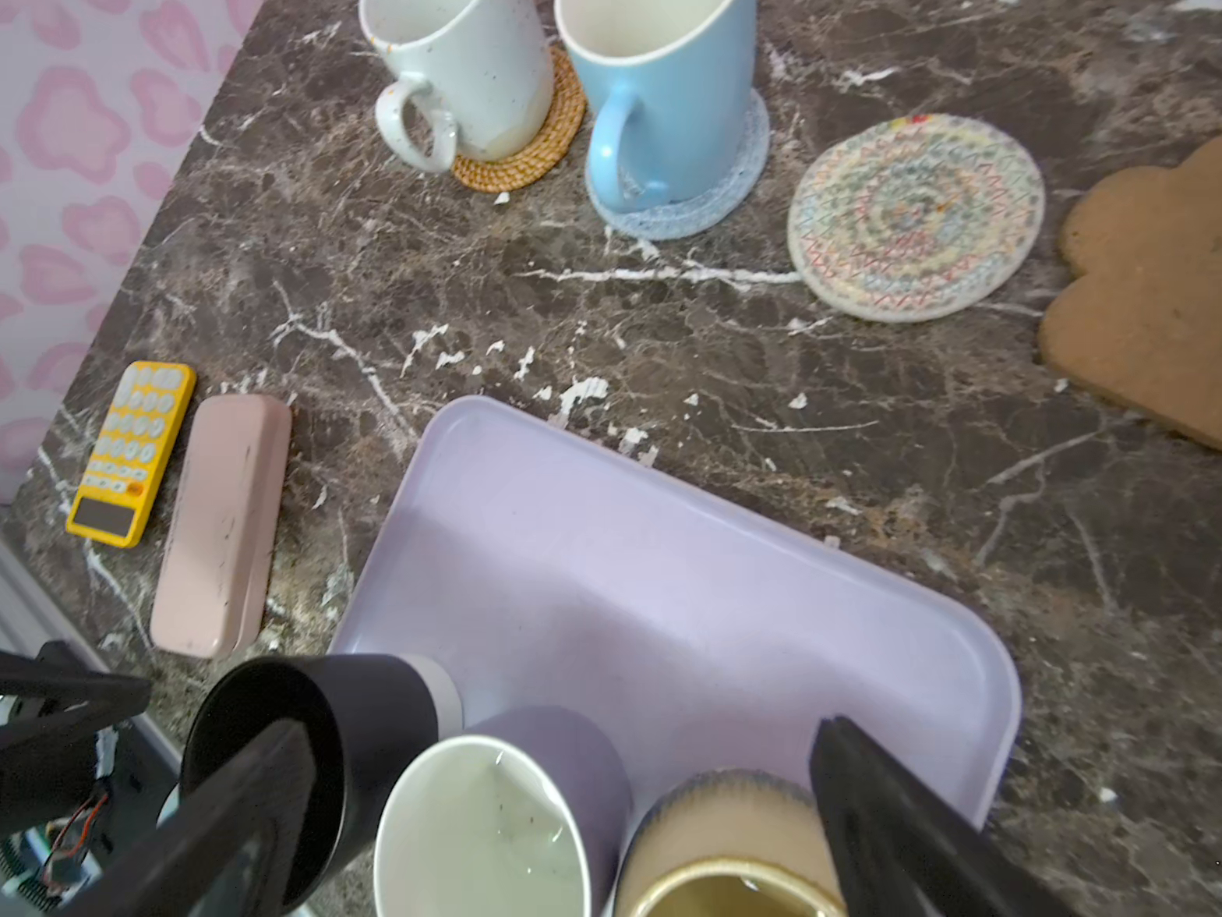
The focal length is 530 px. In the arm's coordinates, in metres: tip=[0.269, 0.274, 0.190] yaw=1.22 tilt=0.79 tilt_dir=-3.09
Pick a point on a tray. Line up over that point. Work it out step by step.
Tray: at (584, 583)
Spot straight below the gripper: (684, 648)
Error right in the image ≈ -0.050 m
Error up in the image ≈ 0.030 m
Image right, in the arm's axes = (cos(yaw), sin(yaw)) = (cos(1.22), sin(1.22)) = (0.344, 0.939)
Image up, in the arm's axes = (-sin(yaw), cos(yaw)) = (-0.939, 0.344)
Move = error right * image right + error up * image up = -0.050 * (0.344, 0.939) + 0.030 * (-0.939, 0.344) = (-0.045, -0.037) m
Target = tip + move = (0.269, 0.274) + (-0.045, -0.037) = (0.224, 0.237) m
Length of the move = sqrt((-0.045)^2 + (-0.037)^2) = 0.058 m
Lined up to begin with (within 0.02 m)? 0.058 >= 0.02, so no
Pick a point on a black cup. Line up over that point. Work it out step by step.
Black cup: at (361, 700)
Spot straight below the gripper: (684, 648)
Error right in the image ≈ -0.121 m
Error up in the image ≈ -0.016 m
Image right, in the arm's axes = (cos(yaw), sin(yaw)) = (cos(1.22), sin(1.22)) = (0.344, 0.939)
Image up, in the arm's axes = (-sin(yaw), cos(yaw)) = (-0.939, 0.344)
Move = error right * image right + error up * image up = -0.121 * (0.344, 0.939) + (-0.016) * (-0.939, 0.344) = (-0.027, -0.119) m
Target = tip + move = (0.269, 0.274) + (-0.027, -0.119) = (0.242, 0.155) m
Length of the move = sqrt((-0.027)^2 + (-0.119)^2) = 0.122 m
Lined up to begin with (within 0.02 m)? 0.122 >= 0.02, so no
